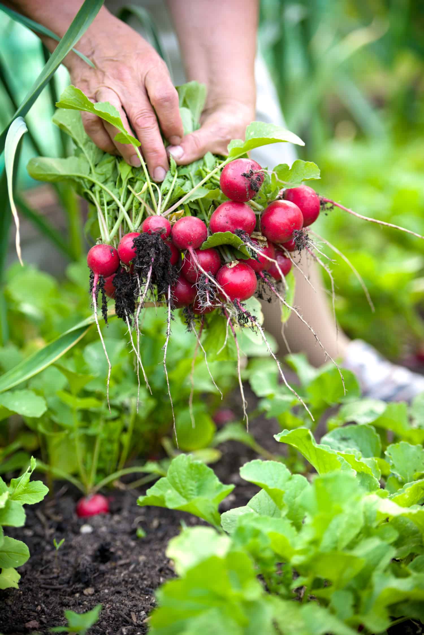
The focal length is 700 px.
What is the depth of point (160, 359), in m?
0.622
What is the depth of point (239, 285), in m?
0.446
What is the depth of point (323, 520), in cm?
37.1
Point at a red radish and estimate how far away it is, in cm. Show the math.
Position in the image: (233, 218)
Edges: (210, 219), (255, 216)
Size in pixels = sqrt((255 - 210)^2 + (219 - 216)^2) = 45 px
True size: about 2.9 cm
Depth = focal length * true size / size in pixels = 700 * 2.9 / 45 = 45.1 cm
